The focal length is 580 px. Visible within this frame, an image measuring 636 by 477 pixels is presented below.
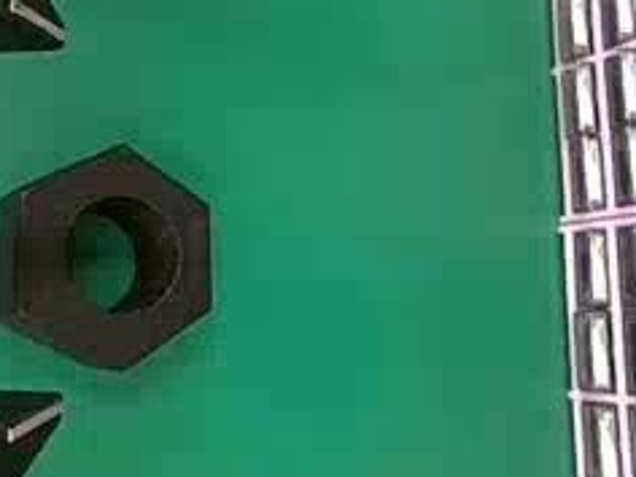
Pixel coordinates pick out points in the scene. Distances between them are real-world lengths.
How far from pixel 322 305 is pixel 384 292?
0.058 metres

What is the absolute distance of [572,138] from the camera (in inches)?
22.81

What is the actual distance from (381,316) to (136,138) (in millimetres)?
206

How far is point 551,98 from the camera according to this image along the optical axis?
598 mm

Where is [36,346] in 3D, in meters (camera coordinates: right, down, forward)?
(-0.130, 0.050, 0.271)

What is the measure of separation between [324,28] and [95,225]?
0.217 m

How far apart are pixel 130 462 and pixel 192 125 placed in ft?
0.599

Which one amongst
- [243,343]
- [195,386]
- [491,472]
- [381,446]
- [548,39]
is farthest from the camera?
[548,39]

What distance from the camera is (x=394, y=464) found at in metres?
0.408

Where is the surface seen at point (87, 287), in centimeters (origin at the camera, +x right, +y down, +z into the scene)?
(-11.3, 2.4, 28.8)

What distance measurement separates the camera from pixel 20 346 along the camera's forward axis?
267 millimetres

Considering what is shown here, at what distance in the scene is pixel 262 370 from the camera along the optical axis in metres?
0.348

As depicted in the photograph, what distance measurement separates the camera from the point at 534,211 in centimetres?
55.5

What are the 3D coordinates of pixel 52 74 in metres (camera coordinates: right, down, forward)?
(-0.132, -0.082, 0.288)

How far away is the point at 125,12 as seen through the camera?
12.42 inches

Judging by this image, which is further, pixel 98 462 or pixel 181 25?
pixel 181 25

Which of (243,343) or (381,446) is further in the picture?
(381,446)

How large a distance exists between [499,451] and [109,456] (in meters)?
0.327

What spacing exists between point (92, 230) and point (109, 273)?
0.023 meters

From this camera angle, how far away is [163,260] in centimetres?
27.4

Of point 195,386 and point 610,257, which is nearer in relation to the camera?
point 195,386

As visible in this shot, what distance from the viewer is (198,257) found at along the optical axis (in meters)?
0.270

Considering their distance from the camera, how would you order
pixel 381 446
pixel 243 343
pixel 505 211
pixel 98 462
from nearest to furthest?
pixel 98 462 → pixel 243 343 → pixel 381 446 → pixel 505 211
